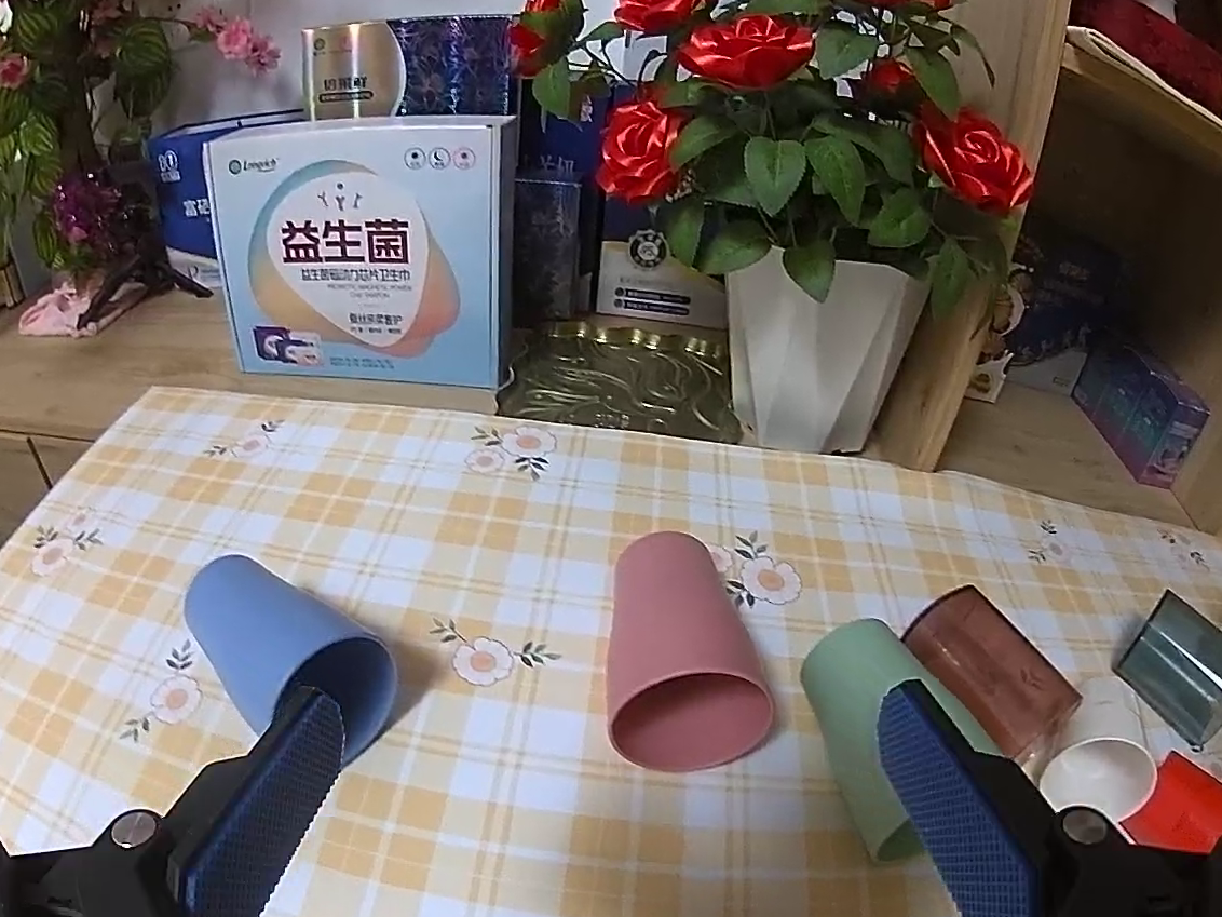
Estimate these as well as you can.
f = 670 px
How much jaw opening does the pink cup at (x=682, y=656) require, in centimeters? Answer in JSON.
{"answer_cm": 6.4}

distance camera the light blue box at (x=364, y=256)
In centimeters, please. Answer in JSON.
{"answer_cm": 50.7}

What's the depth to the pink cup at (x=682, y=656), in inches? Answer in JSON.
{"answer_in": 10.1}

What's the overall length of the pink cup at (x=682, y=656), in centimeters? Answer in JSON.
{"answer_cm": 11.9}

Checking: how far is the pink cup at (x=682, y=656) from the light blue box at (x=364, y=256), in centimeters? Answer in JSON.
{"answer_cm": 43.3}

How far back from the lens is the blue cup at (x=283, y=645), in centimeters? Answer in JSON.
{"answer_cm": 23.8}

